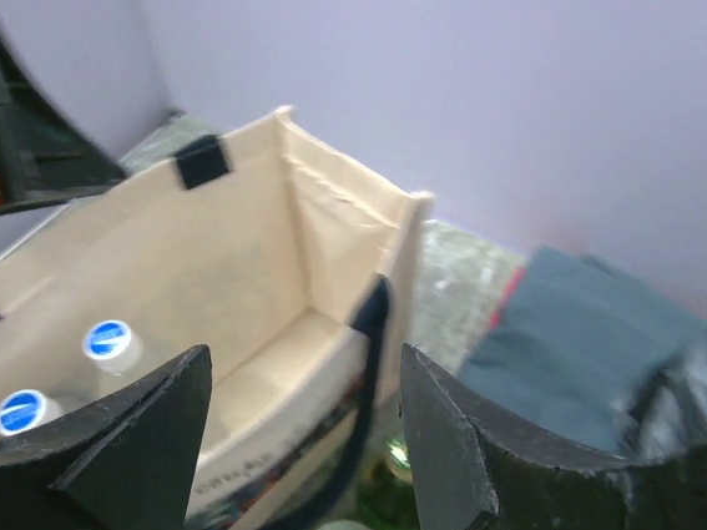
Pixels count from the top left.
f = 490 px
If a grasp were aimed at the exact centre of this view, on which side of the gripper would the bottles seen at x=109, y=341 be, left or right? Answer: Left.
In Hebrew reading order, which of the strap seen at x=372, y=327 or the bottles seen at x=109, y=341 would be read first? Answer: The strap.
